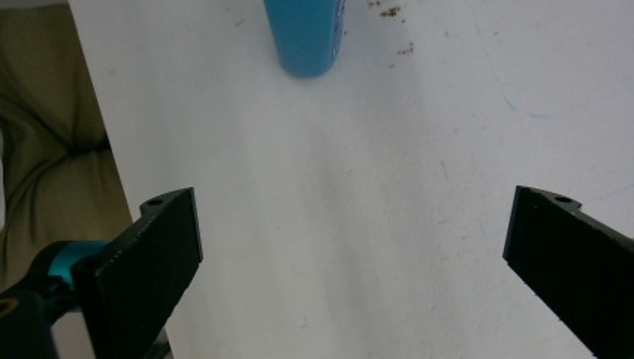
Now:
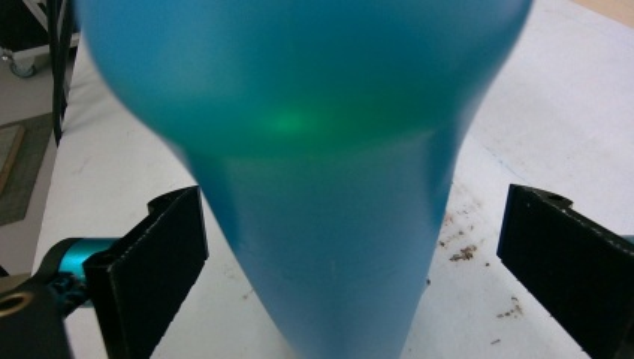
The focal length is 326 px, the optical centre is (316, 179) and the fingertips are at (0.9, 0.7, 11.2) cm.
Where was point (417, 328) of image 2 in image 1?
[347, 54]
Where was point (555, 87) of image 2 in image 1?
out of view
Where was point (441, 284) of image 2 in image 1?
[370, 30]
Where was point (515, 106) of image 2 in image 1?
out of view
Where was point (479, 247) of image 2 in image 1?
[402, 9]
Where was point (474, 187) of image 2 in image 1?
out of view
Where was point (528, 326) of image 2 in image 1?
[413, 60]
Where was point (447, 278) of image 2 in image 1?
[375, 27]
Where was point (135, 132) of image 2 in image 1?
out of view
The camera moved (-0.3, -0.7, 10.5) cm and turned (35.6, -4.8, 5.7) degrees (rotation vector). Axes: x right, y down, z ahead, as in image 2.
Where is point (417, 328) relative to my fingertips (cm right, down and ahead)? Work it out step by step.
Match in image 1: (347, 54)
Lens distortion: small
With the camera's turn undone = (347, 54) rotated by (-35.6, 4.8, -5.7) degrees = (372, 260)
Disparity in y = 260 - 328 = -68 px
Pixels from centre = 260 - 179 = 81 px
Depth = (focal length * move down - pixels from centre * move ahead) / disparity = (326 * (-0.7) - 81 * 10.5) / (-68) = (-228.2 - 850.5) / (-68) = -1078.7 / (-68) = 15.9 cm
Right of the camera = (x - centre x) * depth / focal length = (417 - 316) * 15.9 / 326 = 4.9 cm
Down from the camera = (y - centre y) * depth / focal length = (328 - 179) * 15.9 / 326 = 7.3 cm
Offset = (right, down, depth) - fingertips = (4.9, 7.3, 15.9) - (0.9, 0.7, 11.2) = (4.0, 6.6, 4.7) cm
Between the fingers? no
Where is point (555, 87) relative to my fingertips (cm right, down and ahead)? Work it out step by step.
Match in image 1: out of view, so can't triangulate
Depth ~ 25.0 cm
Right of the camera ~ 18.5 cm
Down from the camera ~ -7.1 cm
Offset = (right, down, depth) - fingertips = (18.5, -7.1, 25.0) - (0.9, 0.7, 11.2) = (17.6, -7.8, 13.8) cm
Between the fingers? no
